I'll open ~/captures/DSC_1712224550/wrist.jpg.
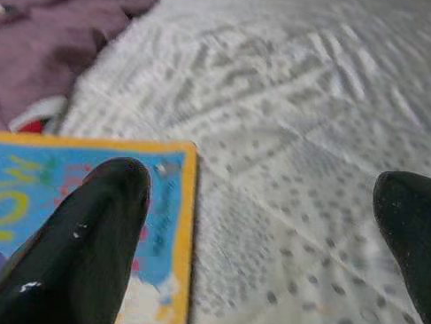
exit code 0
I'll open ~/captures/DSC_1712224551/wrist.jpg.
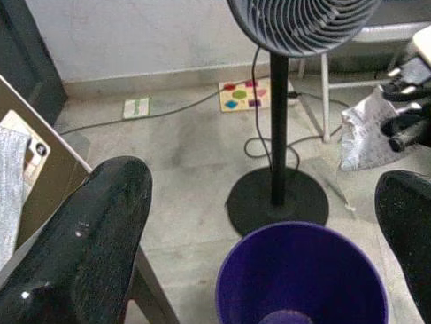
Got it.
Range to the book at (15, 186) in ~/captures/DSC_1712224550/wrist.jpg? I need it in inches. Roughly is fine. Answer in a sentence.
That's 11 inches.
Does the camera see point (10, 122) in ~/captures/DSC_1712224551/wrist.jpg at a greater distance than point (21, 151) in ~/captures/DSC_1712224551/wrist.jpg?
Yes
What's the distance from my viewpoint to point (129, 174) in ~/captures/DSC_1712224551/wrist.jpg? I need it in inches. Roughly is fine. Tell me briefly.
3 inches, roughly.
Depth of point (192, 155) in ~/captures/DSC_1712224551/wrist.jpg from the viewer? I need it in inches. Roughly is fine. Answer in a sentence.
It's 48 inches away.
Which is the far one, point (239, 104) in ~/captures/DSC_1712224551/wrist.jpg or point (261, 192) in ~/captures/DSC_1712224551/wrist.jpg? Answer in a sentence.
The more distant is point (239, 104) in ~/captures/DSC_1712224551/wrist.jpg.
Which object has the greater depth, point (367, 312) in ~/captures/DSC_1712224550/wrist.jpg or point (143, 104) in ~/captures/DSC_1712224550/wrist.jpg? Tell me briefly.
point (143, 104) in ~/captures/DSC_1712224550/wrist.jpg
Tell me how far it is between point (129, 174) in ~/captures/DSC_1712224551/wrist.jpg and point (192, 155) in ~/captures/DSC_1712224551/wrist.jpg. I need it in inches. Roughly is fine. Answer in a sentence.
It comes to 44 inches.
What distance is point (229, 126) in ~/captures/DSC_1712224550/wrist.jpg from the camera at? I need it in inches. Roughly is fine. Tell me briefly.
Roughly 14 inches.
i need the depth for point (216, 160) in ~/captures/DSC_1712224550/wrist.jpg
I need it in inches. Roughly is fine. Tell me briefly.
Looks like 13 inches.
